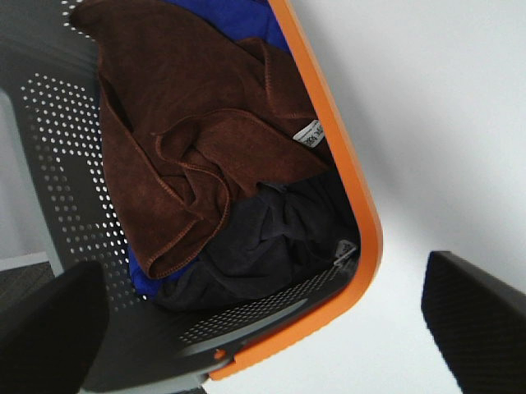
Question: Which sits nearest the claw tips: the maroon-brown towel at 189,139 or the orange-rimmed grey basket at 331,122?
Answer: orange-rimmed grey basket

